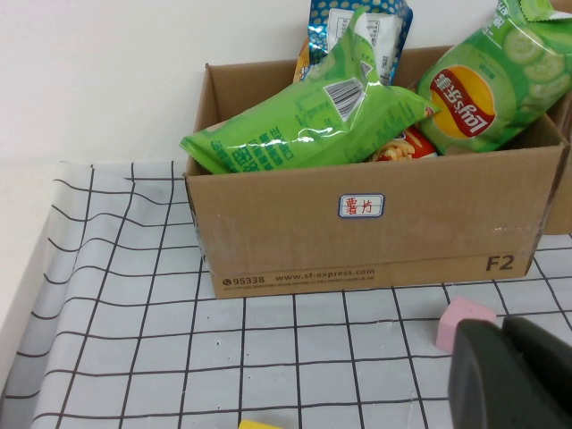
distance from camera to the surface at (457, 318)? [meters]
0.452 m
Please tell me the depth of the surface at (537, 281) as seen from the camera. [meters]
0.521 m
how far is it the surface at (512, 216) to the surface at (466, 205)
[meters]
0.045 m
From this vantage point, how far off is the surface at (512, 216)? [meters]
0.469 m
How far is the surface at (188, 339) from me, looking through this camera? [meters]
0.504 m
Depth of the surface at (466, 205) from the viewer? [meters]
0.458 m
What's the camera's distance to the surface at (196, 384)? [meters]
0.466 m
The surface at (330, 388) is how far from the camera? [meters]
0.451 m
